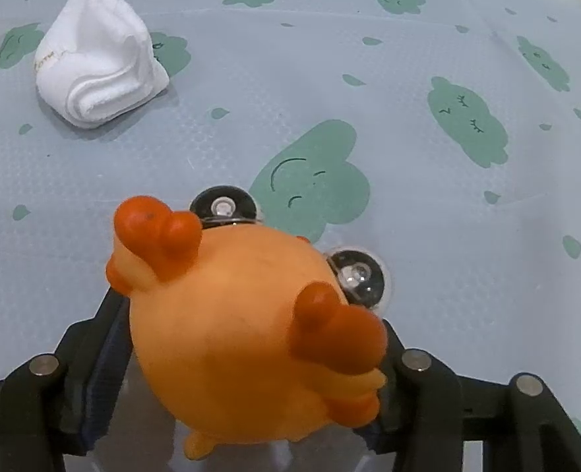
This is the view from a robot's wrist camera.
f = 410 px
Find which of the cloud-patterned tablecloth located at x=425, y=128 and the orange rubber toy located at x=227, y=315 lies farther from the camera. Reply in plain English.
The cloud-patterned tablecloth.
Depth reading at the surface at x=21, y=39? Roughly is fine. Reply in plain English.
I'd estimate 23 cm.
The surface at x=203, y=256 or the folded white cloth located at x=101, y=64: which one is nearer the camera? Reply in plain English.
The surface at x=203, y=256 is the nearer one.
distance camera the surface at x=68, y=234
Roughly is fine. Reply in plain English.
Close to 14 cm.
